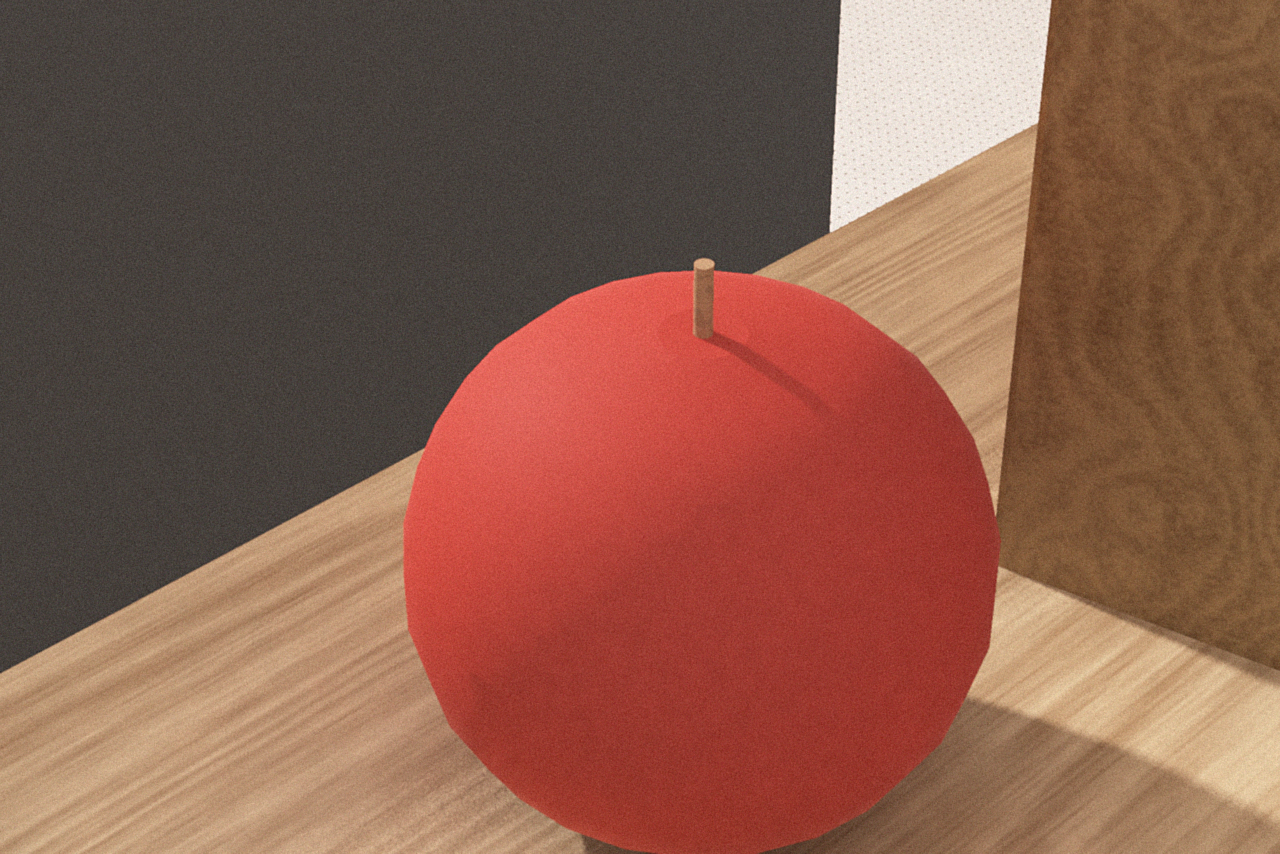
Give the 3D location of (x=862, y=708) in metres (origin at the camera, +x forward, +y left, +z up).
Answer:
(0.286, -0.027, -0.034)

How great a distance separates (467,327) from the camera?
784 millimetres

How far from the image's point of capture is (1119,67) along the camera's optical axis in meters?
0.316

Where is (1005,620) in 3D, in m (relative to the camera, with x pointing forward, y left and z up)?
(0.363, -0.056, -0.030)

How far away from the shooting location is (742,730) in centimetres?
28.3

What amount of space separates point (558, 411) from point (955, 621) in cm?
5.6

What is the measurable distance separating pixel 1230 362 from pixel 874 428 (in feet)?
0.223

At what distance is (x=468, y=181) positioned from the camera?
75.4 cm

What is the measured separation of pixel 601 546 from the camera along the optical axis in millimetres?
280

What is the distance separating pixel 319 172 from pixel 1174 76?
430 mm

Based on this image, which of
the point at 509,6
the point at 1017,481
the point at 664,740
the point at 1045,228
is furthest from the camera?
the point at 509,6

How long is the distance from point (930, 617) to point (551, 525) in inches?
1.89

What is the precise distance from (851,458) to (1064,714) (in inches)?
3.16

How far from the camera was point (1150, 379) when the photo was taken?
33.9cm

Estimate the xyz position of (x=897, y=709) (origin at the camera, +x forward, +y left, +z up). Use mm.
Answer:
(291, -32, -35)

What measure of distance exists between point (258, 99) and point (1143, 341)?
1.299 ft

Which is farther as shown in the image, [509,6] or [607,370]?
[509,6]

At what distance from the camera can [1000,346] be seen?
42.3 cm

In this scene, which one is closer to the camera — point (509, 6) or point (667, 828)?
point (667, 828)

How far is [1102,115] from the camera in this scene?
32.1 cm

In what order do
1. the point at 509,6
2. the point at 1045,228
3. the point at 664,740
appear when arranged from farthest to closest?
the point at 509,6, the point at 1045,228, the point at 664,740

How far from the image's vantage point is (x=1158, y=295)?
0.331m
